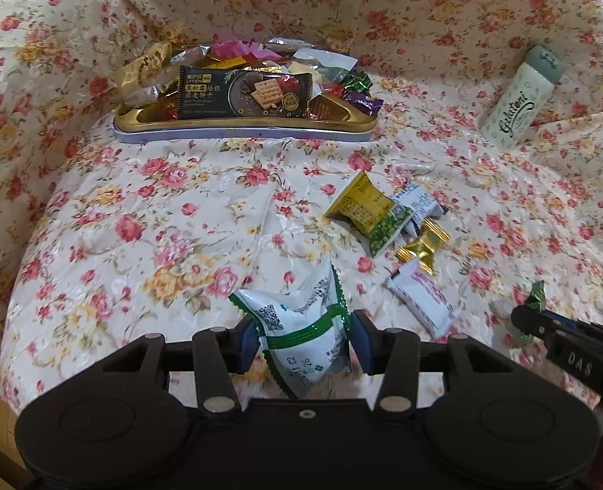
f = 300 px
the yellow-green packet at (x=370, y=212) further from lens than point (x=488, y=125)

Nope

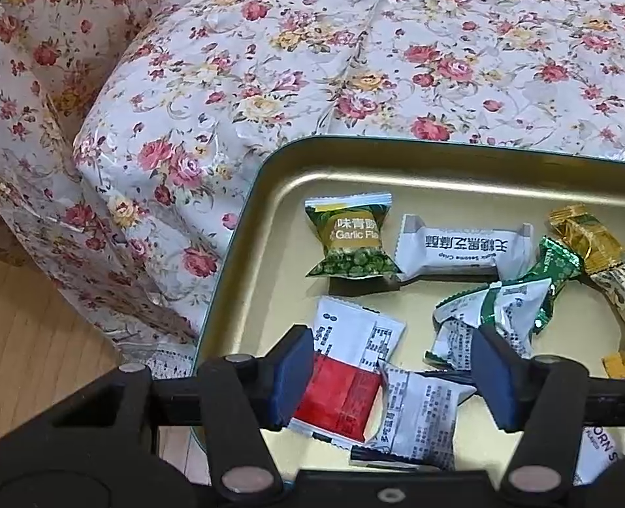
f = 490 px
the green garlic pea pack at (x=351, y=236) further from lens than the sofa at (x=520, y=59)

Nope

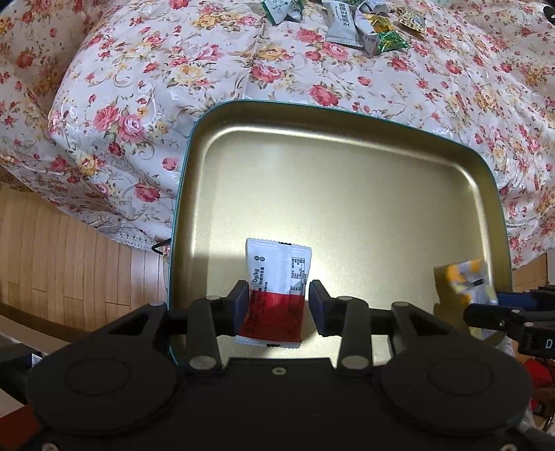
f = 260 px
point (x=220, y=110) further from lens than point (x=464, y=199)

Nope

